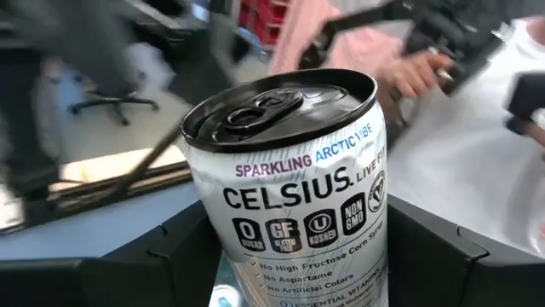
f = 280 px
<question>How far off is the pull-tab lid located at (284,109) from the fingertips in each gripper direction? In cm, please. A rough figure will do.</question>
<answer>left: 1, up: 4, back: 2</answer>
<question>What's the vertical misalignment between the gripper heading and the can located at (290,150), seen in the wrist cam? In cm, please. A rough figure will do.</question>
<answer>up: 4</answer>
